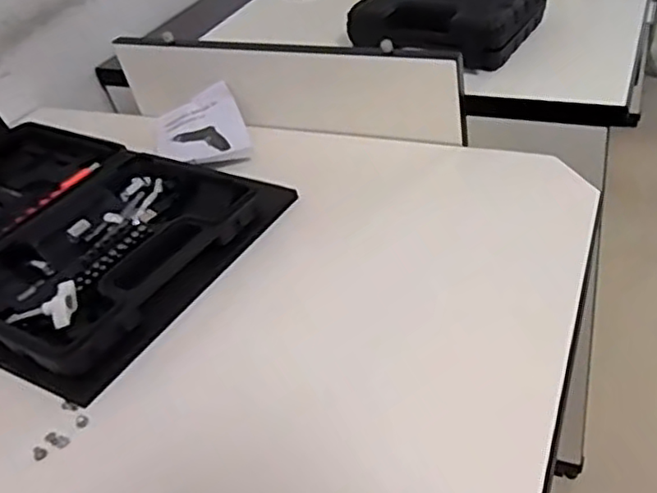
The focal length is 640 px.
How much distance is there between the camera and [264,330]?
1.896 ft

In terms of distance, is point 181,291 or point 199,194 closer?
point 181,291

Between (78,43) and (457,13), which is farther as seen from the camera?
(78,43)

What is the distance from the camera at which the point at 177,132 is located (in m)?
0.707

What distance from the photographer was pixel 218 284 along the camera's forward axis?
1.882 feet

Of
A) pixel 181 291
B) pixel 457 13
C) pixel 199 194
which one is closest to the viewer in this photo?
pixel 181 291

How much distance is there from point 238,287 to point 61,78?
45.5 centimetres

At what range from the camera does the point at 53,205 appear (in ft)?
1.990

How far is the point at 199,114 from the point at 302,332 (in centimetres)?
27.8

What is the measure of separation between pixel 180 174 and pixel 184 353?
163mm

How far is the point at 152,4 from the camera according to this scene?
3.326 ft

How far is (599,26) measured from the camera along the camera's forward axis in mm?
1117

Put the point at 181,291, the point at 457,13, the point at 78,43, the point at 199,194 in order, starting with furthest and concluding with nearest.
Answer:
the point at 78,43 > the point at 457,13 > the point at 199,194 > the point at 181,291

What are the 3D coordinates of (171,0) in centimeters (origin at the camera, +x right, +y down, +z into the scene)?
(-24.3, -39.3, 104.9)

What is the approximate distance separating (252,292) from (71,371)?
16.3 centimetres

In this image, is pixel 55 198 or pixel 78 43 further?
pixel 78 43

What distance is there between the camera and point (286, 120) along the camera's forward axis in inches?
28.24

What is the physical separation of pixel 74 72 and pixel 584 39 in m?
0.862

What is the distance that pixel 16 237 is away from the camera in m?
0.575

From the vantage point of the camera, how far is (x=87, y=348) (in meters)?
0.469

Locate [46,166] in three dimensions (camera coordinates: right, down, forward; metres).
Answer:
(-0.272, -0.081, 0.681)

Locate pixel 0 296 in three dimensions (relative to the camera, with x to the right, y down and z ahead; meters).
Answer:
(-0.243, 0.036, 0.536)

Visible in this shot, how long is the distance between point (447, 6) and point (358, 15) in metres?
0.115
